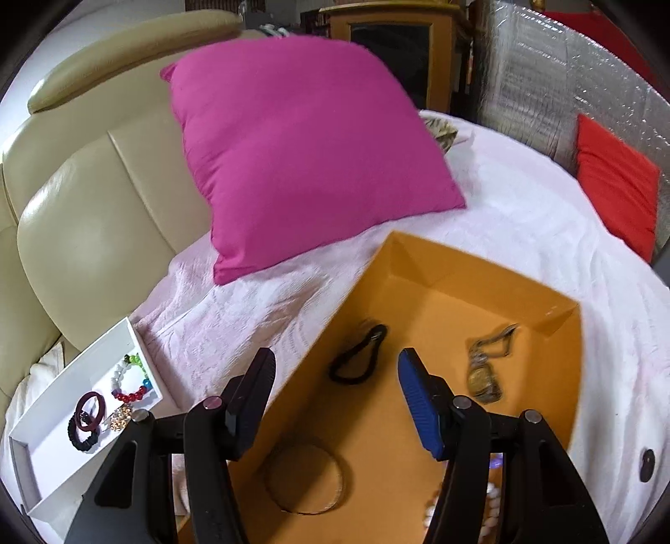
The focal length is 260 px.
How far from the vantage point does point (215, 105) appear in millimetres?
210

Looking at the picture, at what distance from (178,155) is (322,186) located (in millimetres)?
211

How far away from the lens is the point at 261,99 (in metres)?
0.216

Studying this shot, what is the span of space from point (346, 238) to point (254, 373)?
0.774 ft

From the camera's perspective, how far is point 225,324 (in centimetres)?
24.9

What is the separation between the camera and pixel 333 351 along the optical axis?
0.199m

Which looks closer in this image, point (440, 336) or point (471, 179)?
point (440, 336)

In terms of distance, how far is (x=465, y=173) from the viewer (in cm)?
42.0

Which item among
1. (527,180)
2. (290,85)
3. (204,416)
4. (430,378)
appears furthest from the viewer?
(527,180)

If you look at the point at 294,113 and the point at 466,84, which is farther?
the point at 466,84

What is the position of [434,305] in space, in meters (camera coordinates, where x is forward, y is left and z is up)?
(0.236, -0.097, -0.018)

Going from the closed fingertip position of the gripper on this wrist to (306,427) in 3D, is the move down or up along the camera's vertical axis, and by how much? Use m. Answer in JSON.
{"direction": "down", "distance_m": 0.073}

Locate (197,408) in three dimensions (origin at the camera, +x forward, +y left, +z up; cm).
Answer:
(7.0, 4.5, -4.0)

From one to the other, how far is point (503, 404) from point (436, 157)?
1.098 ft

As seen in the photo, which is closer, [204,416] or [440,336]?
[204,416]

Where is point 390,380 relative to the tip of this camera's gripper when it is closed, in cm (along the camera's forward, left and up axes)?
(6.4, -4.6, -4.0)

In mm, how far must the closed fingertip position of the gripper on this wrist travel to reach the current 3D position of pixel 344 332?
75

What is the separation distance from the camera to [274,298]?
10.01 inches

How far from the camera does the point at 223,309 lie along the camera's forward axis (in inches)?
10.27

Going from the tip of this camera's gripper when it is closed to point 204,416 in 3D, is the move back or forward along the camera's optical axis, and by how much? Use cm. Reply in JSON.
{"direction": "back", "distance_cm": 6.4}

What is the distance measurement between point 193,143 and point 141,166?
0.099 m

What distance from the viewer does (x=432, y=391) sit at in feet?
0.269

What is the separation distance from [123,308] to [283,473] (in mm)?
280

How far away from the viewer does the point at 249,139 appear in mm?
219

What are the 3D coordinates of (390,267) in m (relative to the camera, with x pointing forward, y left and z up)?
(0.253, -0.056, 0.020)

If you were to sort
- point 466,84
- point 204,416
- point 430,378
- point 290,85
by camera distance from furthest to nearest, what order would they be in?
point 466,84
point 290,85
point 430,378
point 204,416

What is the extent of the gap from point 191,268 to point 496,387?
13.48 inches
